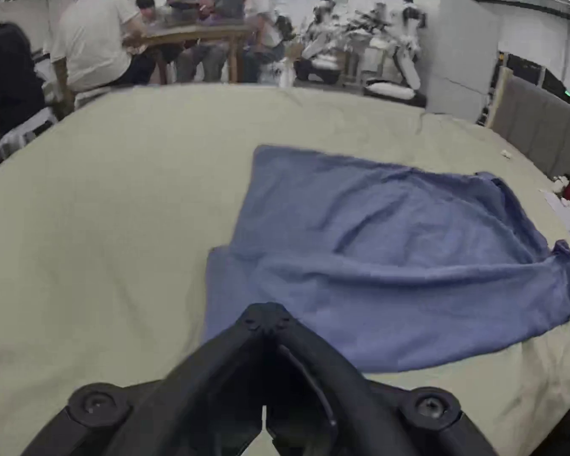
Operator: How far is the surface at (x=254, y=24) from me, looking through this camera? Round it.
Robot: Approximately 154 cm
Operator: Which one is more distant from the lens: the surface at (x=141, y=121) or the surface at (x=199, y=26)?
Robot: The surface at (x=199, y=26)
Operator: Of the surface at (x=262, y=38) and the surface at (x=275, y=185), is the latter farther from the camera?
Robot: No
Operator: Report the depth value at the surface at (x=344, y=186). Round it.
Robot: Approximately 37 cm
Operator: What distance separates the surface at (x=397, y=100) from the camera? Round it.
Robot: Approximately 209 cm
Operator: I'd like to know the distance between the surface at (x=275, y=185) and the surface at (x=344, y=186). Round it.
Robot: Approximately 11 cm
